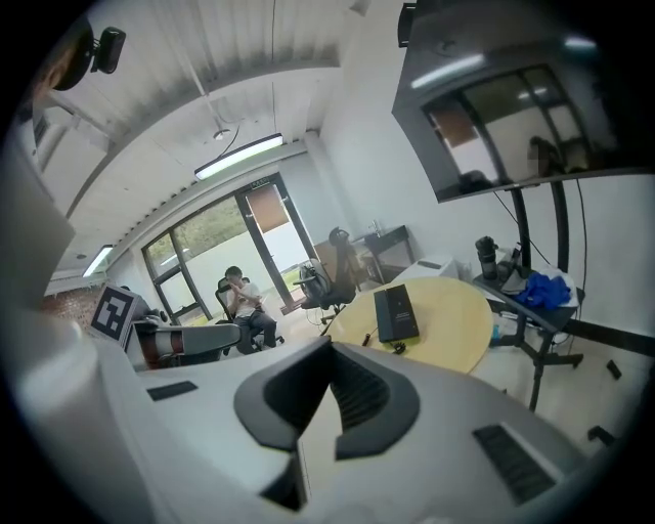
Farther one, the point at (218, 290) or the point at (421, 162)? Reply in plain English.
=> The point at (218, 290), it's more distant.
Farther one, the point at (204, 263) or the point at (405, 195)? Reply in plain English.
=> The point at (204, 263), it's more distant.
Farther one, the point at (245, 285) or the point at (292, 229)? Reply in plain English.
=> The point at (292, 229), it's more distant.
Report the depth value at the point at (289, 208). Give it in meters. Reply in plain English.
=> I'd say 2.63 metres.
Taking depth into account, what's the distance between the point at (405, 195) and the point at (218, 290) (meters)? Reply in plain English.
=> Approximately 2.26 metres.
